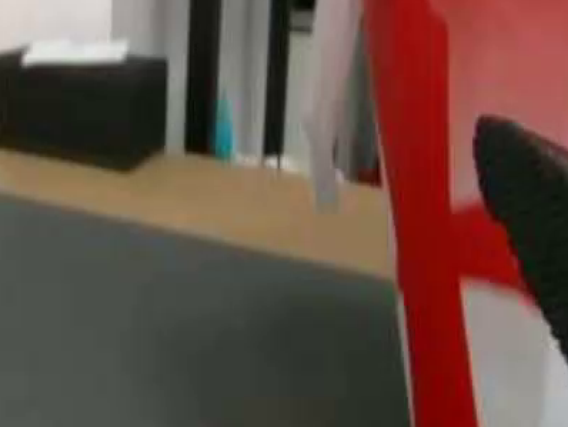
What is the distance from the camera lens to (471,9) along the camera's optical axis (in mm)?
253

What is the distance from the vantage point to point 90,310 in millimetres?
539

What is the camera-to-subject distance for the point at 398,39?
0.921 ft

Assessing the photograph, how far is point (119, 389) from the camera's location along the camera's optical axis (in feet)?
1.50

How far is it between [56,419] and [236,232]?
1.032ft

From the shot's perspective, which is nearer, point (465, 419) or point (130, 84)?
point (465, 419)

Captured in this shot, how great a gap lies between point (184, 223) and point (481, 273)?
48.4cm

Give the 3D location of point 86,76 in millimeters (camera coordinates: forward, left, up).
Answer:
(820, 241, 125)

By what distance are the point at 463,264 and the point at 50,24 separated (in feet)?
2.74

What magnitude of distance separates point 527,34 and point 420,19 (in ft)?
0.13

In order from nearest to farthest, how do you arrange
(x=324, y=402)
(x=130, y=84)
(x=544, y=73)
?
(x=544, y=73) → (x=324, y=402) → (x=130, y=84)

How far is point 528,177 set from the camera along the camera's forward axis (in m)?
0.12

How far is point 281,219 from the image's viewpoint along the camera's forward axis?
2.457 ft

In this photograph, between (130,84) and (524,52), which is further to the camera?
(130,84)

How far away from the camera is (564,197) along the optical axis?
114 mm

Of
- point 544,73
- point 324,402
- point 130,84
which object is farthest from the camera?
point 130,84

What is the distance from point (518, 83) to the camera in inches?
9.68

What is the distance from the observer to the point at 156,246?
653mm

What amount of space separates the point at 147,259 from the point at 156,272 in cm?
2.5

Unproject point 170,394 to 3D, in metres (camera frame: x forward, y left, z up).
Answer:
(0.459, 0.075, -0.089)

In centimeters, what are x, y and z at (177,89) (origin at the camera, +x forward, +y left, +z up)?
(120.7, 18.7, 16.3)

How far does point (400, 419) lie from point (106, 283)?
0.25 m
